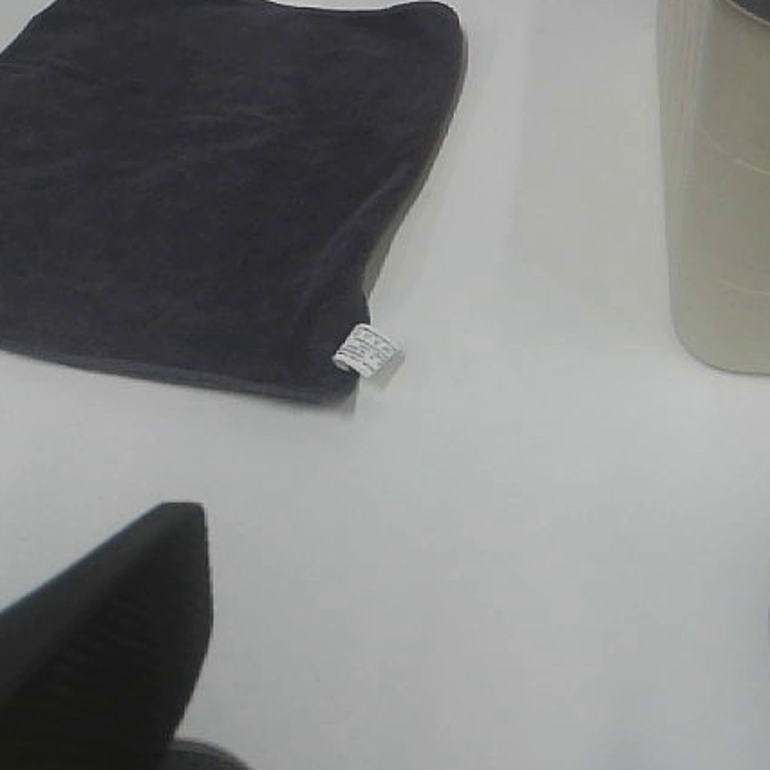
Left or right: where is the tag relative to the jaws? Should be left.
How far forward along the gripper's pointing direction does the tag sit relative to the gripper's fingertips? Approx. 29.9 cm.
